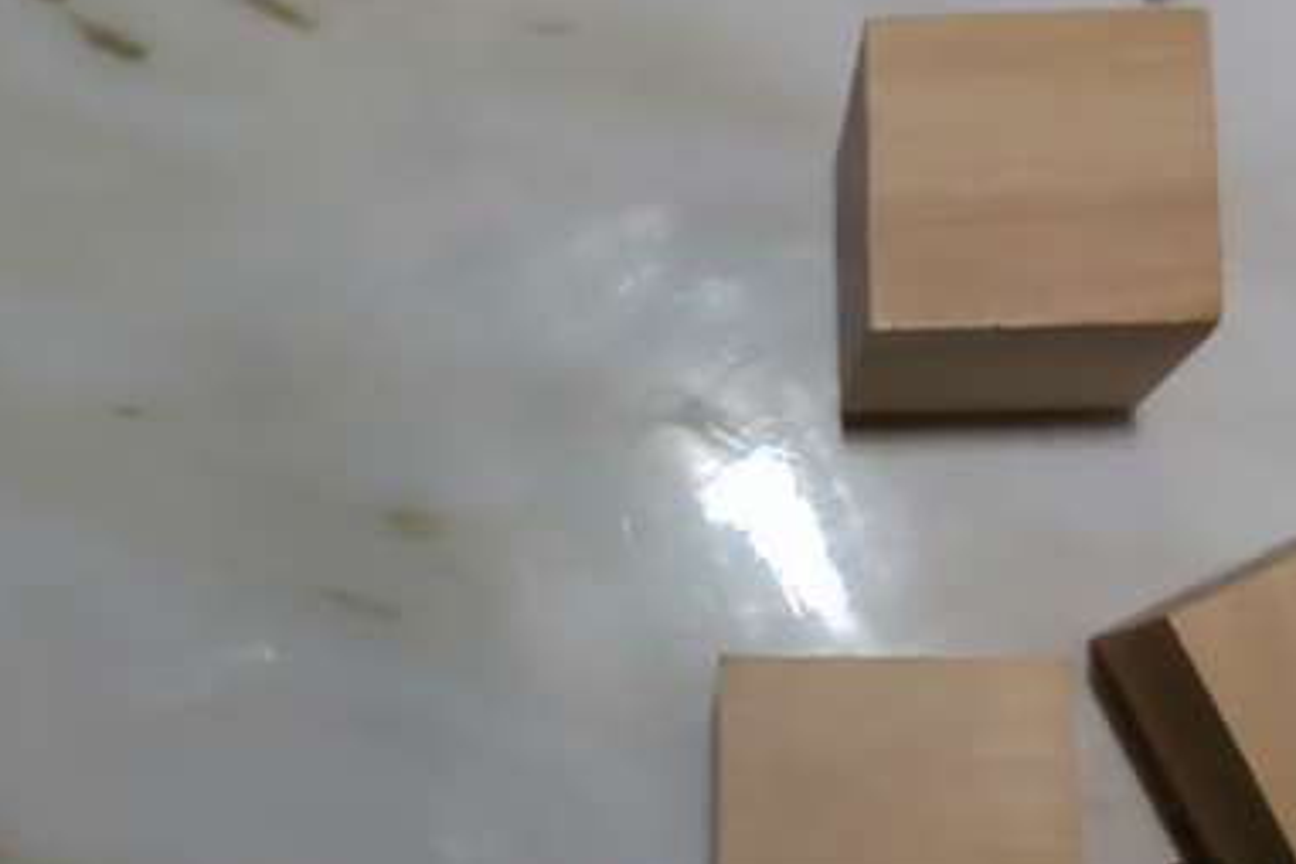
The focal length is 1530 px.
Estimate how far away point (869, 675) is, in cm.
21.5
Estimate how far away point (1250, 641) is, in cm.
21.2
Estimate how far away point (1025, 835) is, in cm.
21.1
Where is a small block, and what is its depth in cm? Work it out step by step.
Position in the image: (1032, 219)
Edge pixels: (1022, 14), (1034, 408)
Span in pixels = √((1034 − 1022)² + (408 − 14)²) = 394 px
True span ≈ 6.3 cm
Depth = focal length × true span ÷ span in pixels = 1530 × 6.3 ÷ 394 = 24.5 cm
